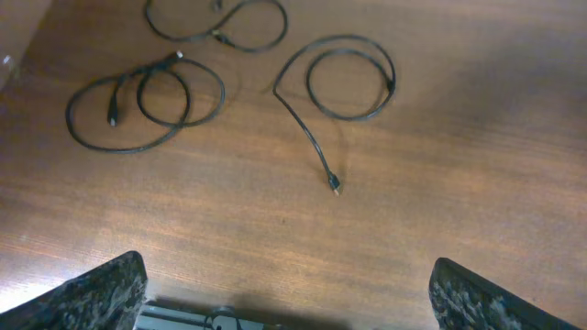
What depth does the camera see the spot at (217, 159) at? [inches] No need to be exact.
About 19 inches
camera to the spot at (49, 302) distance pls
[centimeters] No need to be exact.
About 6 centimeters
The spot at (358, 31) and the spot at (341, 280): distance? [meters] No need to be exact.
About 0.44 meters
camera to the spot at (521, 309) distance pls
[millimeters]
About 64 millimeters
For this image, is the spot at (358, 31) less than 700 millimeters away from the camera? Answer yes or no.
Yes
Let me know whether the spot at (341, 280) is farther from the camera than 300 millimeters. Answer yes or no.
Yes
